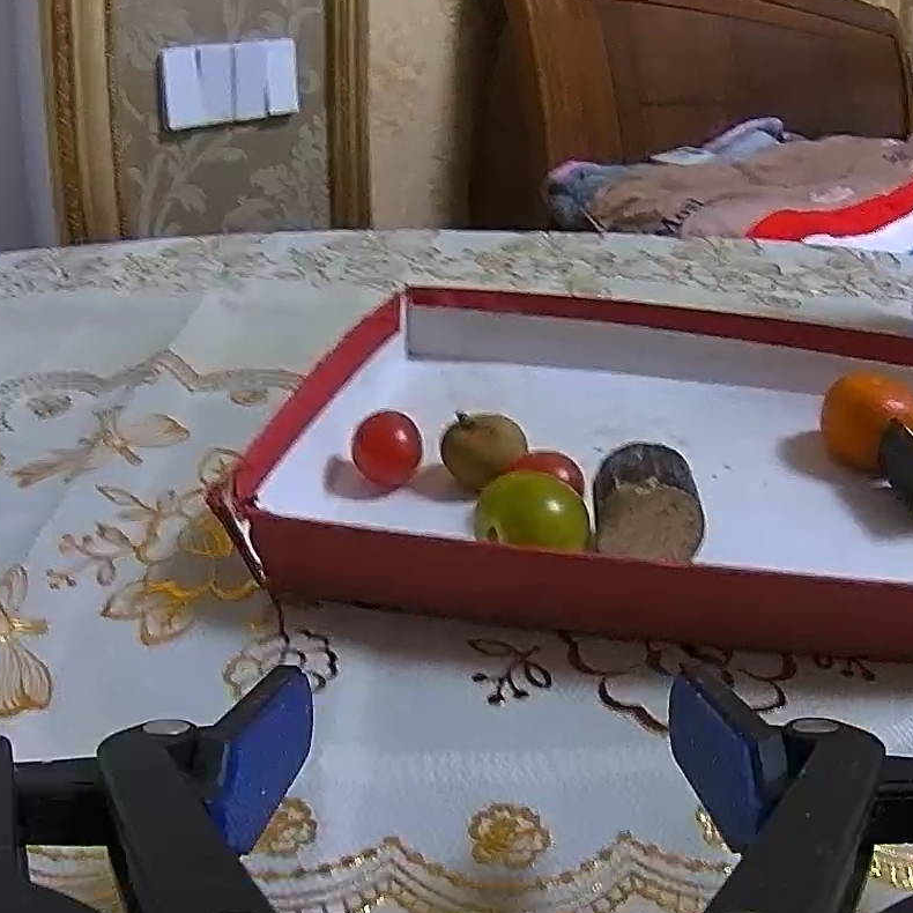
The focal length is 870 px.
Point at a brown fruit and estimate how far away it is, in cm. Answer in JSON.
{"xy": [484, 444], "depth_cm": 29.8}
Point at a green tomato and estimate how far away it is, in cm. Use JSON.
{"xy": [522, 506], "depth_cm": 25.5}
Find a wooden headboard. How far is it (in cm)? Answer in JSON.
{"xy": [638, 43], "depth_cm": 130.5}
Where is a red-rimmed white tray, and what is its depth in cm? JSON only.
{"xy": [613, 355], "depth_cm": 40.0}
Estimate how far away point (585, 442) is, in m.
0.348
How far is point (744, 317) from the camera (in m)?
0.387
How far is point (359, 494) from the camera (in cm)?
30.7
